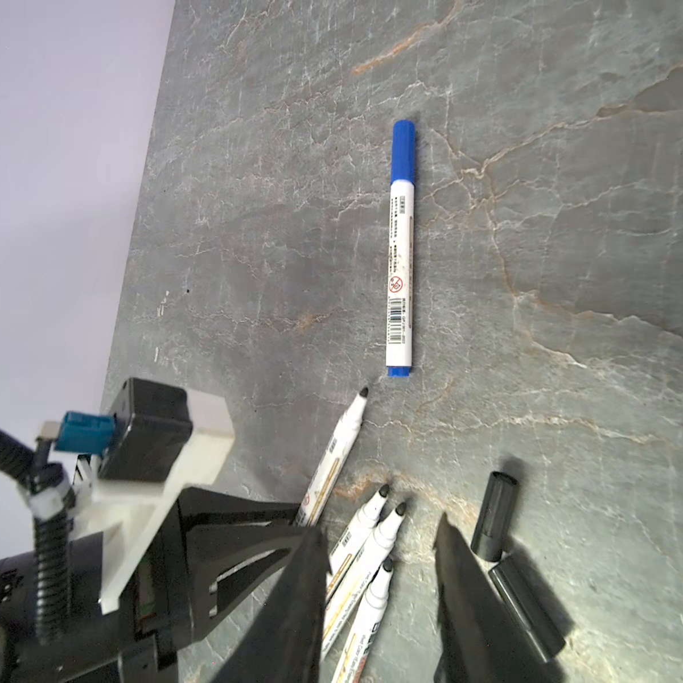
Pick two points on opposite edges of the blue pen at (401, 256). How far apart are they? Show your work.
True span: about 13.8 cm
Edge pixels: (398, 377), (405, 120)
Span in the image = sqrt((405 - 398)^2 + (377 - 120)^2) = 257 px
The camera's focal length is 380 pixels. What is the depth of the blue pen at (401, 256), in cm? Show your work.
Distance from the camera = focal length * true span / span in the image = 380 * 13.8 / 257 = 20.4 cm
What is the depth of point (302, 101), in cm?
30.5
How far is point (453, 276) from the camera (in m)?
0.204
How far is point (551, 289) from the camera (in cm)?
17.2
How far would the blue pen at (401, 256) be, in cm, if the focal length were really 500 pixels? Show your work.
Distance from the camera = focal length * true span / span in the image = 500 * 13.8 / 257 = 26.8 cm
